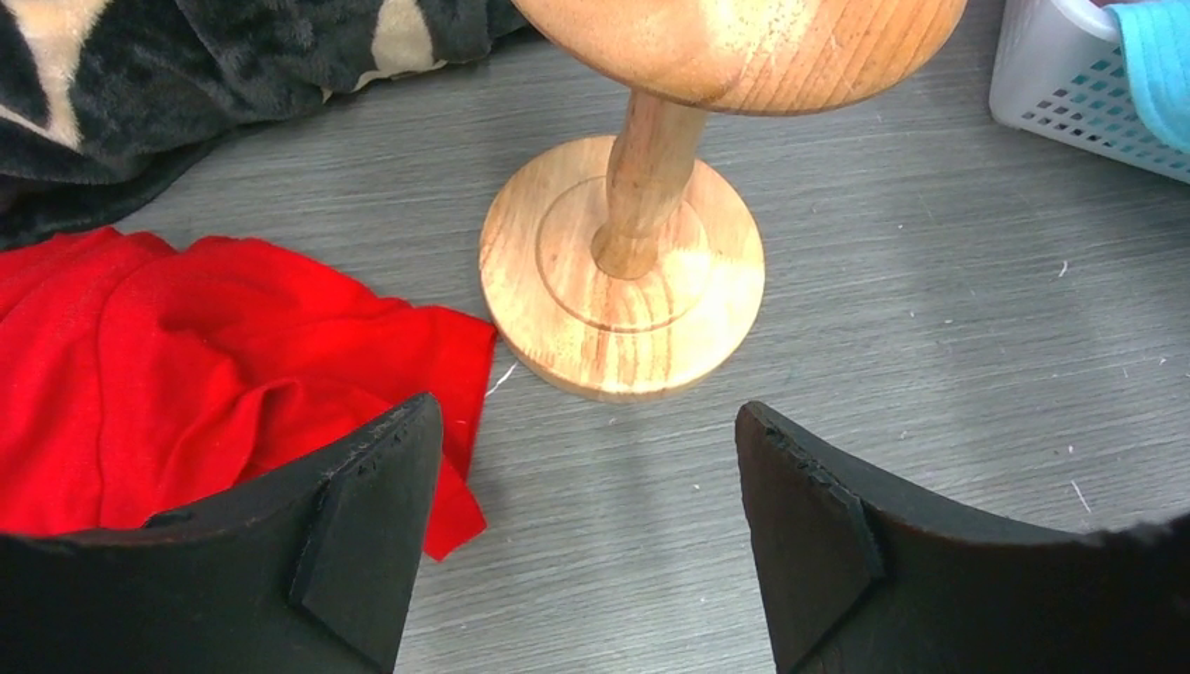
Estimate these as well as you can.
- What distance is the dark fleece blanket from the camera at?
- 26.2 centimeters
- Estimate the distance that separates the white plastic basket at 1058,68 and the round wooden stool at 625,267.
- 26.9 centimeters
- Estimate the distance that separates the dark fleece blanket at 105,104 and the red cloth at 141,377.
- 12.3 centimeters
